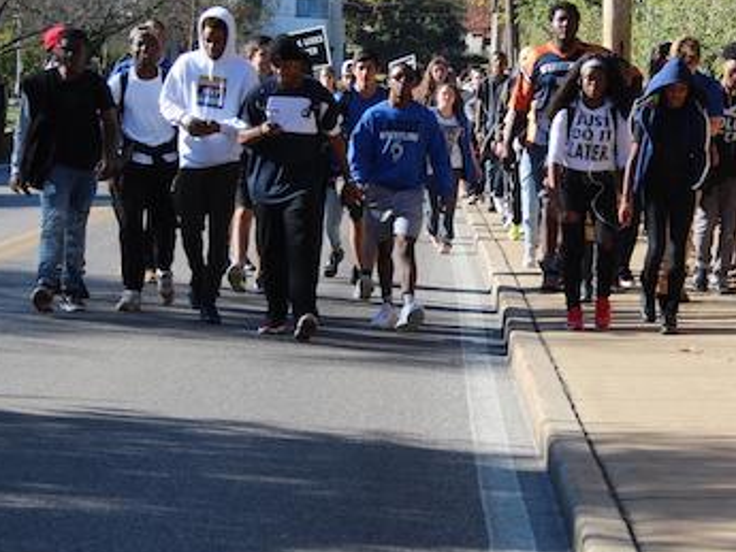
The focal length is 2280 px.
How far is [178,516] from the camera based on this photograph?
345 inches

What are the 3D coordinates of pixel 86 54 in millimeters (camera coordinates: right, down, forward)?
(-1894, -1494, 15398)

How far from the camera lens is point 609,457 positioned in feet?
32.4

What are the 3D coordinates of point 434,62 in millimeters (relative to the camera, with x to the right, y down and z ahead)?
(689, -2228, 23729)

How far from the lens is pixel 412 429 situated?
1132cm

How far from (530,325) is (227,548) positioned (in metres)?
7.57

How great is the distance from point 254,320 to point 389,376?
2.81m

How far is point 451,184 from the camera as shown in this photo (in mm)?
16103

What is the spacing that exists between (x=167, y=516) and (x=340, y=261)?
11.6 m

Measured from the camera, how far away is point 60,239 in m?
15.7

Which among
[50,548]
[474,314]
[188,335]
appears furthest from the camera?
[474,314]

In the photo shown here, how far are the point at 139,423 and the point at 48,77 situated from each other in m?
4.96

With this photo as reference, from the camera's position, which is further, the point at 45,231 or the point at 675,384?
the point at 45,231

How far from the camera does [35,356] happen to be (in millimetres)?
13448

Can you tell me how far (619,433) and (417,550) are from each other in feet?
8.09

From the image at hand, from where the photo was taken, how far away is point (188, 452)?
33.8 feet

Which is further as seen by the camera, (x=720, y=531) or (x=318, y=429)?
(x=318, y=429)

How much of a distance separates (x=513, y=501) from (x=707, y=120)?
6.83 metres

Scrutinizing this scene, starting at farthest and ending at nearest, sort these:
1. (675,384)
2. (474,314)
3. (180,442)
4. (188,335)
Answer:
(474,314) > (188,335) > (675,384) > (180,442)

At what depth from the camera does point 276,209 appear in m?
14.8

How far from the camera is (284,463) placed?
10.1m

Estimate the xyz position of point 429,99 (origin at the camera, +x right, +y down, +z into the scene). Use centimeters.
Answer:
(66, -189, 2421)

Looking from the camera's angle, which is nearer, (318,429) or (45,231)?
(318,429)
